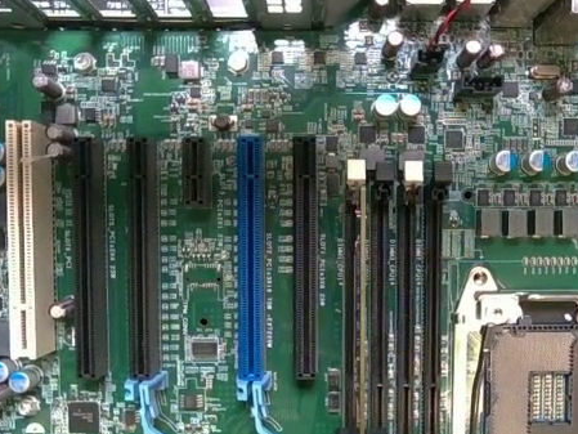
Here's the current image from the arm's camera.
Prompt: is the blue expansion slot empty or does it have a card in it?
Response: empty, no card

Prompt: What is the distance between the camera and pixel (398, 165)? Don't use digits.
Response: Nineteen centimetres.

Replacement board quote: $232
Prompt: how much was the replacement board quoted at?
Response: The replacement board was quoted at $232.

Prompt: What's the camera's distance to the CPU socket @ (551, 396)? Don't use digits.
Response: Nineteen centimetres.

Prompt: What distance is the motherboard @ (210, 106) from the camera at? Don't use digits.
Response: Twenty centimetres.

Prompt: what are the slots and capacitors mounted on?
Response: They're mounted on a green printed circuit board.

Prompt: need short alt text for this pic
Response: Top-down view of a computer board with black, blue and cream expansion slots, memory slots and part of a CPU socket.

